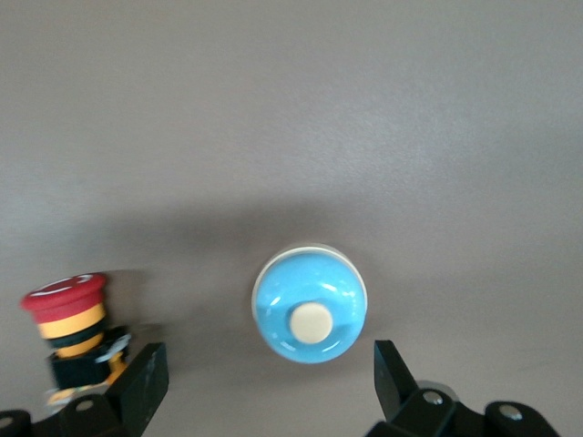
> how much to move the arm left or right and up or down so it lines up with the dome
Measure in millimeters.
19 millimeters to the right; 17 millimeters up
> how far forward along the tool axis is the dome relative to the finger tips
Measure in millimeters.
5 millimeters
